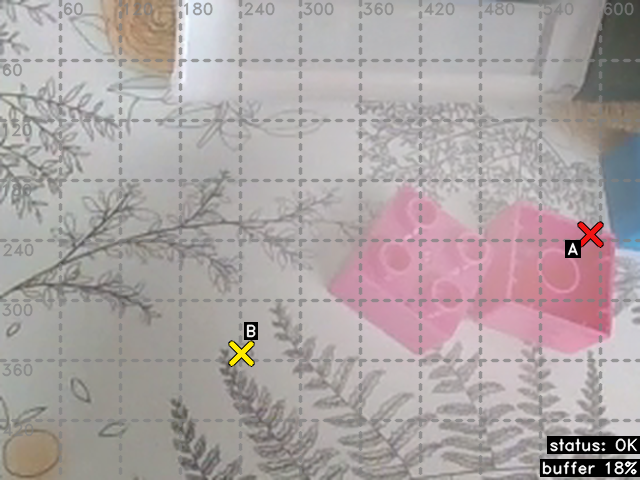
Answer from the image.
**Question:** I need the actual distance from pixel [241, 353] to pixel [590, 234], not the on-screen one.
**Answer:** Approximately 10.3 centimeters

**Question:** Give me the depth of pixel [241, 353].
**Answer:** Approximately 23.2 centimeters

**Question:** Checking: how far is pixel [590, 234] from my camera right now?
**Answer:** Approximately 25.4 centimeters

